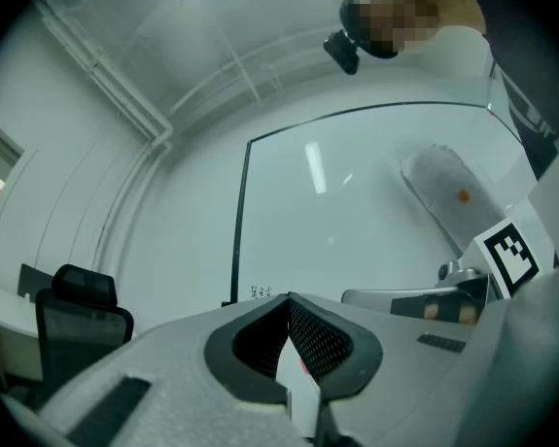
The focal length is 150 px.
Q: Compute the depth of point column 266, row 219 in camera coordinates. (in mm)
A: 354 millimetres
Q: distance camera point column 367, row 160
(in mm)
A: 314 millimetres
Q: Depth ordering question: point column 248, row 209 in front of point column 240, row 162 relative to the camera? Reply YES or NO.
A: YES
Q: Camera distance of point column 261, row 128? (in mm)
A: 1219 millimetres
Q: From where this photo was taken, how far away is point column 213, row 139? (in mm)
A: 1564 millimetres
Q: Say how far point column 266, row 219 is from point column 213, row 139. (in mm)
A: 1765 millimetres
